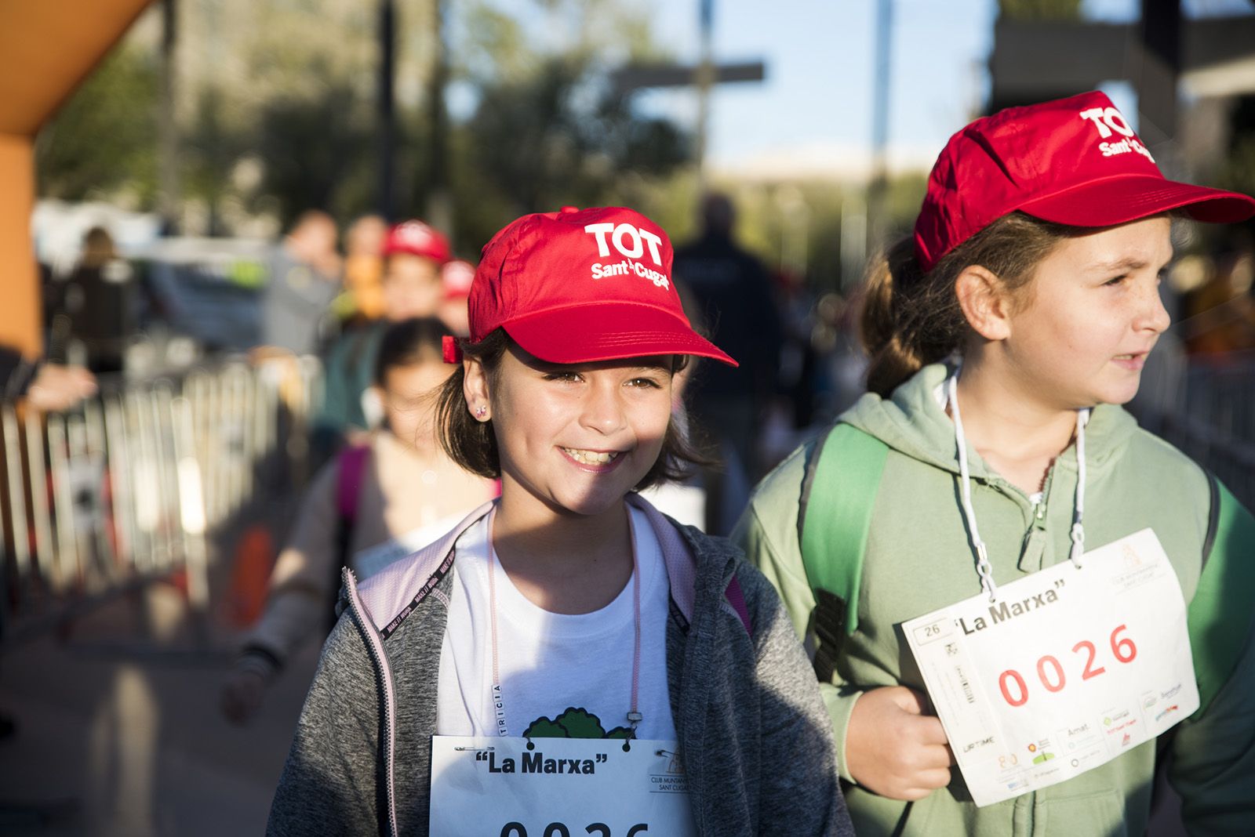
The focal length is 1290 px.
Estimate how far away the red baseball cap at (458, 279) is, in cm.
672.7
